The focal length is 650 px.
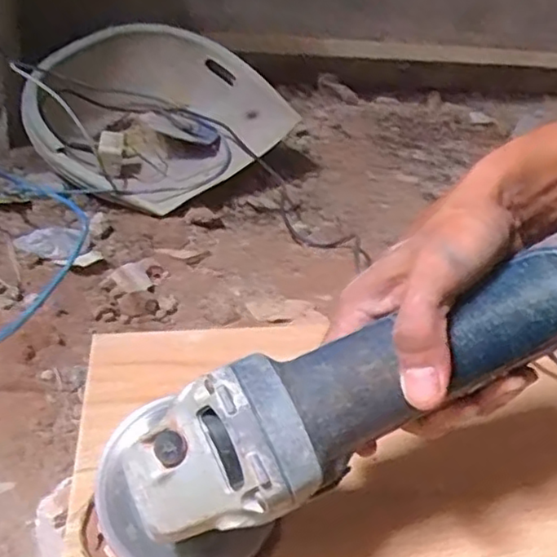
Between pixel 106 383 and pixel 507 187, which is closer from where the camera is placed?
pixel 507 187

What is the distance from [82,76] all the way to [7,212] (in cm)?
35.8

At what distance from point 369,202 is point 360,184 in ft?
0.332

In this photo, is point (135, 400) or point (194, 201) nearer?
point (135, 400)

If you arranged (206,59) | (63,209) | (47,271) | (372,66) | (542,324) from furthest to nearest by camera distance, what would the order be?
(372,66), (206,59), (63,209), (47,271), (542,324)

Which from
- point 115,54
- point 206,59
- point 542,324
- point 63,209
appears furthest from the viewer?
point 206,59

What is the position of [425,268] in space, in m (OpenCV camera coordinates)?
(0.070, -0.005, 0.307)

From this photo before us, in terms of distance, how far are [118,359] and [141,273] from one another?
0.345m

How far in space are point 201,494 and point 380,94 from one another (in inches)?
71.87

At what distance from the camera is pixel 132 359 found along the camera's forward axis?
1.749 feet

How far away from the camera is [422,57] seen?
6.585 feet

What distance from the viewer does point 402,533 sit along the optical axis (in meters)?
0.371

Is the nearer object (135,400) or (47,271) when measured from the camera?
(135,400)

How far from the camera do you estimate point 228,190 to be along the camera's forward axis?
1127mm

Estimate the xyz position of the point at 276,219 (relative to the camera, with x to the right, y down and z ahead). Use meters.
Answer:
(-0.003, -0.101, 1.114)

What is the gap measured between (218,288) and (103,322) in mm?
157

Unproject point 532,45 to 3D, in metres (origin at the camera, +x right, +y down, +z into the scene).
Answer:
(0.794, -0.730, 2.027)

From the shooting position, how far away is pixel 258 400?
28.8 centimetres

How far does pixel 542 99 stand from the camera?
2081mm

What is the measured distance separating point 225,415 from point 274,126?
1.006 metres

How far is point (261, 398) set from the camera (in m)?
0.288

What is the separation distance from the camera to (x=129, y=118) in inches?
50.25

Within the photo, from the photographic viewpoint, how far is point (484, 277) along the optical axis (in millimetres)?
324
